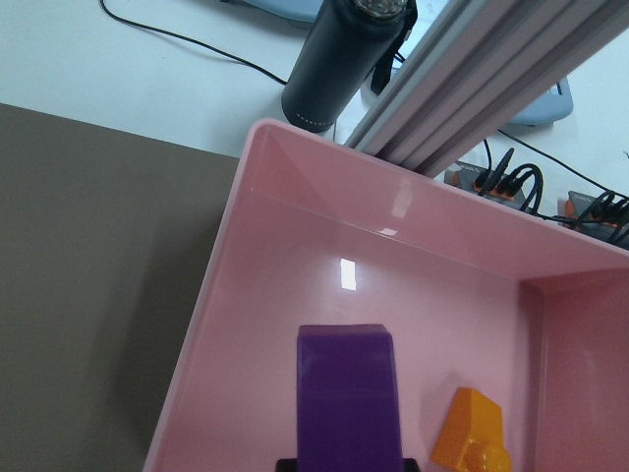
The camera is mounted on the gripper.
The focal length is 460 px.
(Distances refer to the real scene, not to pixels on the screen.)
Prompt: If I drew a straight line from point (229, 40) to point (81, 413), how long would it be?
Response: 437mm

Prompt: I'd like the distance from the camera to point (15, 323).
Response: 308mm

Prompt: How far off is point (15, 323) from point (529, 326)?
Response: 419mm

Prompt: Is point (334, 64) more in the foreground than point (81, 413)?
Response: no

